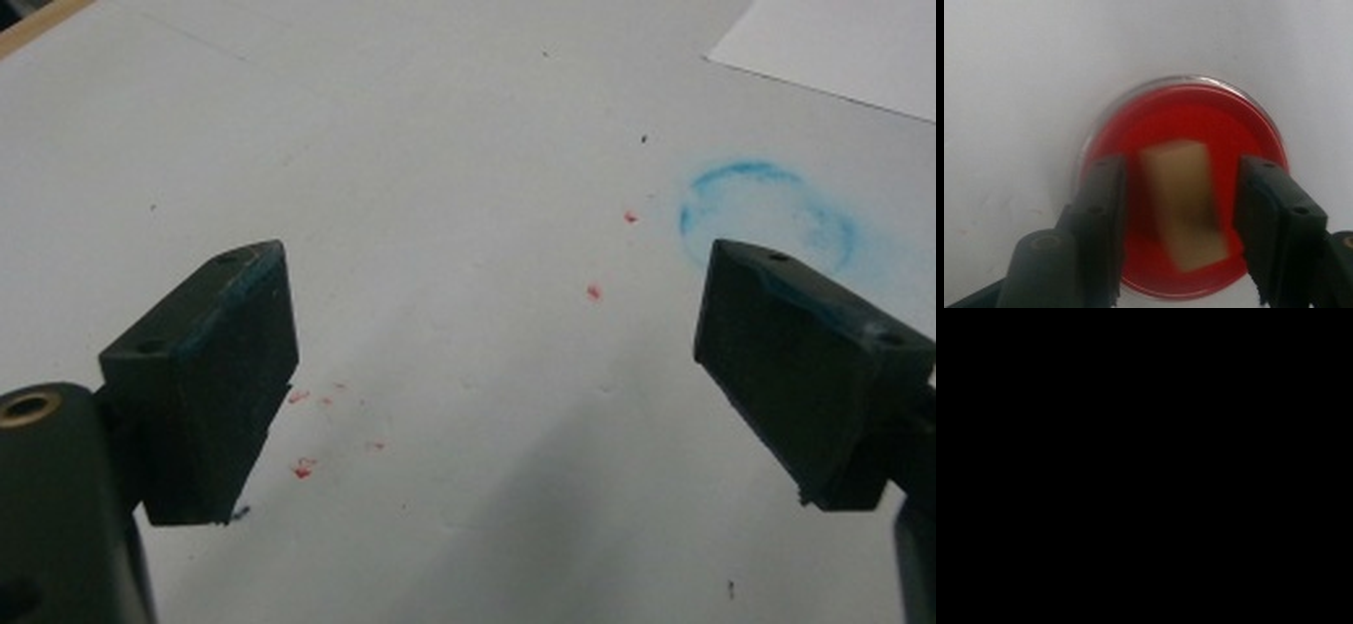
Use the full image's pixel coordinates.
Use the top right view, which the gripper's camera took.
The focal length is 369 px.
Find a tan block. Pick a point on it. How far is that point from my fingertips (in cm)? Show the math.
Where the fingertips would meet: pixel (1180, 195), depth ≈ 11.2 cm
Tan block: pixel (1183, 203), depth ≈ 9.9 cm
Forward = object depth − fingertip depth = 9.9 − 11.2 = -1.3 cm
Right of the fingertips ≈ 0.0 cm
Down from the fingertips ≈ 0.1 cm
Straight-line distance = √(forward² + right² + down²) = √((-1.3)² + 0.0² + 0.1²) = 1.3 cm
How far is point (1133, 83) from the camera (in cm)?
13.0
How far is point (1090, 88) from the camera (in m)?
0.13
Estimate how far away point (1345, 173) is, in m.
0.16
